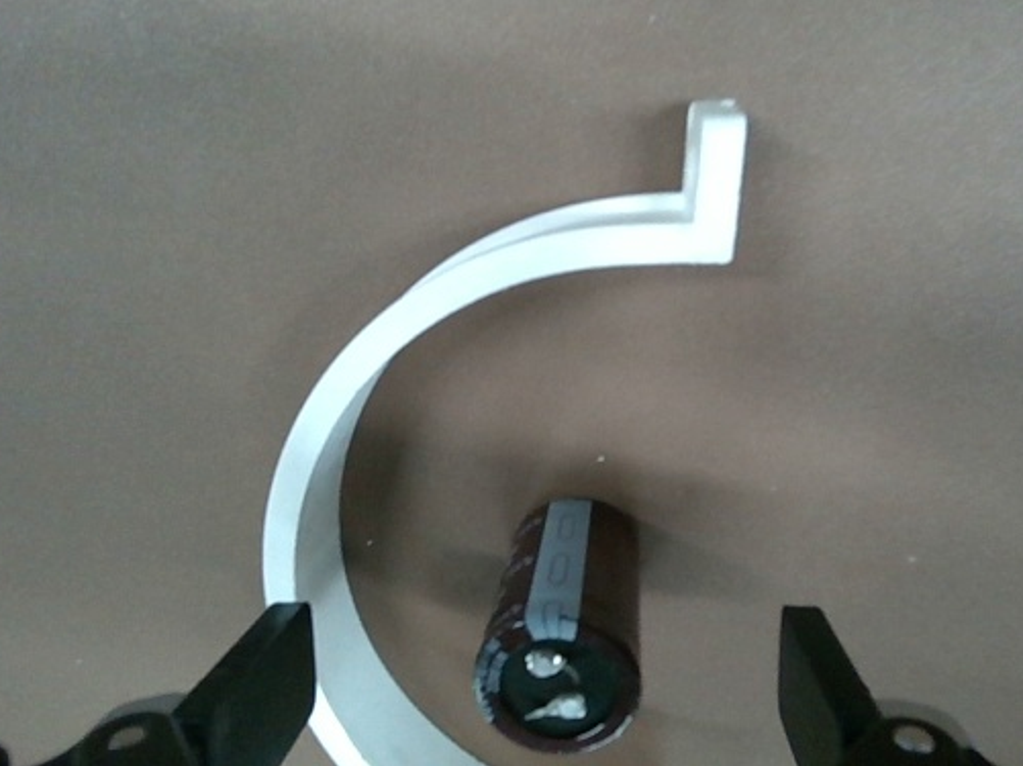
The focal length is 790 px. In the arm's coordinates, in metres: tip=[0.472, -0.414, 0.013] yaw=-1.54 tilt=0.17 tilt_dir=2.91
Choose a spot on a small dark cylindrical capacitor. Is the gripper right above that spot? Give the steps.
Small dark cylindrical capacitor: pixel (556, 681)
Spot straight below the gripper: (546, 651)
Gap right in the image ≈ 0.004 m
Gap up in the image ≈ 0.012 m, after correcting for the viewing angle (in raw pixels, the point is below the landing spot)
Image right, in the arm's axes = (cos(yaw), sin(yaw)) = (cos(-1.54), sin(-1.54)) = (0.031, -1.000)
Image up, in the arm's axes = (-sin(yaw), cos(yaw)) = (1.000, 0.031)
Move = gap right × image right + gap up × image up = 0.004 × (0.031, -1.000) + 0.012 × (1.000, 0.031) = (0.012, -0.004) m
New position = tip + move = (0.472, -0.414) + (0.012, -0.004) = (0.484, -0.418) m
Distance to move = √(0.012² + (-0.004)²) = 0.013 m
Lined up (within 0.02 m)? 0.013 < 0.02, so yes
